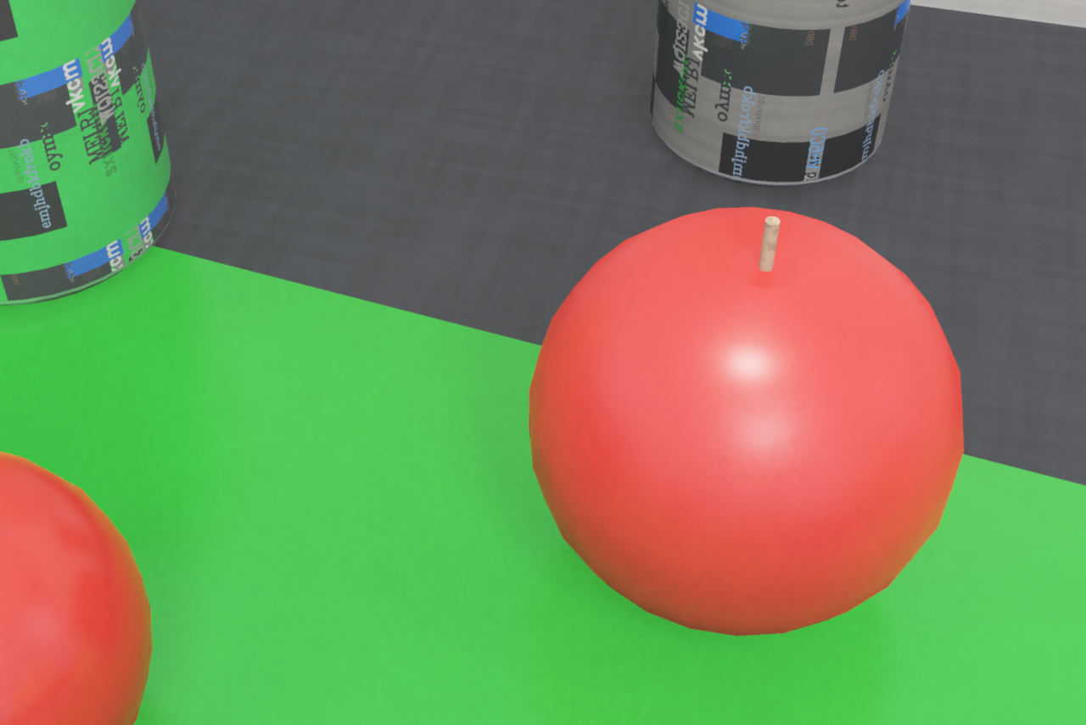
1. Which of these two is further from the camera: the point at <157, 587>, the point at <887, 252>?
point at <887, 252>
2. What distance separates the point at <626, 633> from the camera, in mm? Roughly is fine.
294
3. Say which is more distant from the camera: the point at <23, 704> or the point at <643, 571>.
point at <643, 571>
